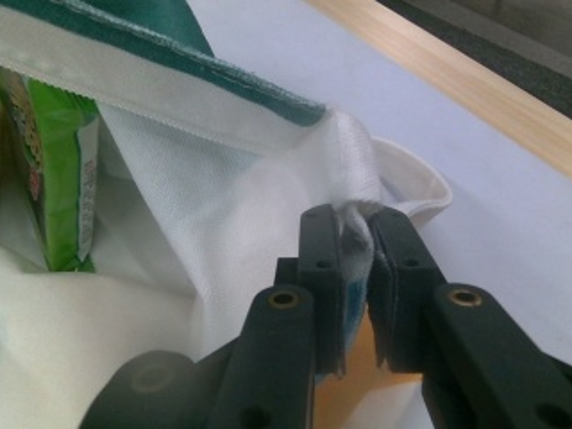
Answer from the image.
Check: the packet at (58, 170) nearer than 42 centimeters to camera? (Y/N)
Y
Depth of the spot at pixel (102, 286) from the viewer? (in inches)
Close to 7.9 inches.
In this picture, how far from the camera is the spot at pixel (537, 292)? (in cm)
19.3 centimeters or so.
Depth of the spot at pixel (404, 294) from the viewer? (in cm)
The depth is 7.5 centimeters.
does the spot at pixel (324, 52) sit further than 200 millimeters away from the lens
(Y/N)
Y
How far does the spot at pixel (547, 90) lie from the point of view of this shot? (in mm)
Roughly 1134 millimeters.
